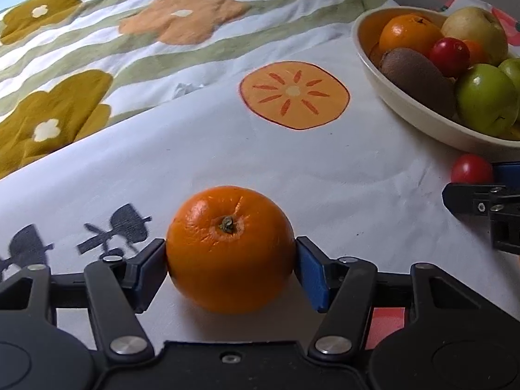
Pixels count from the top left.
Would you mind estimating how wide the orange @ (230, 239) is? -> Around 0.05 m
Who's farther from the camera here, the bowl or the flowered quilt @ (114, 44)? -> The flowered quilt
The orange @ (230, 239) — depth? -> Around 0.13 m
